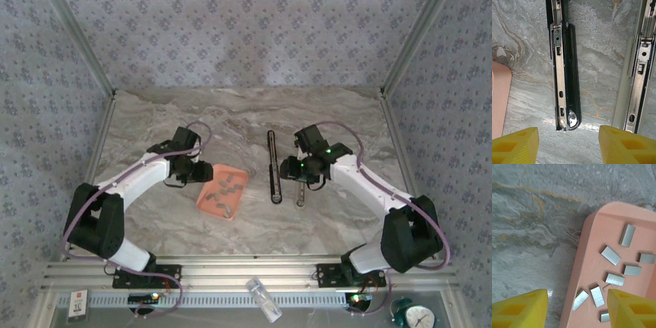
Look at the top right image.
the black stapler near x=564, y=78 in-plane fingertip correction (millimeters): 5 to the left / 4 up
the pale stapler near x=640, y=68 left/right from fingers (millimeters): 77 to the right
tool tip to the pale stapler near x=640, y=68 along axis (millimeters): 64
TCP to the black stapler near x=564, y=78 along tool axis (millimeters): 85
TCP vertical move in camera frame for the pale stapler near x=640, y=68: up
